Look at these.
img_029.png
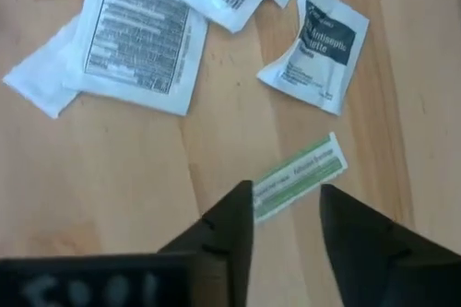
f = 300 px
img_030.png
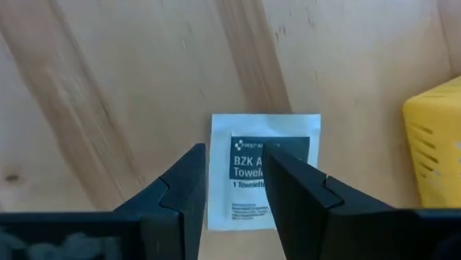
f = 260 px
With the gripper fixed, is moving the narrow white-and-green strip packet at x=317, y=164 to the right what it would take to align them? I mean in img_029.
No.
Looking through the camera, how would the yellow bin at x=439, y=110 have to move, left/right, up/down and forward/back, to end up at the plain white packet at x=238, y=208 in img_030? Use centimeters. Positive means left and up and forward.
(+7.8, -4.6, +2.0)
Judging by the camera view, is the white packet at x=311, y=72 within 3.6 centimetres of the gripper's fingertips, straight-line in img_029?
No.
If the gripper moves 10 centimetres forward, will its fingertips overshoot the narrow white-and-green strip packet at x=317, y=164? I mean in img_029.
Yes.
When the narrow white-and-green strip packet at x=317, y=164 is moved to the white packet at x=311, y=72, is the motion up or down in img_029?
up
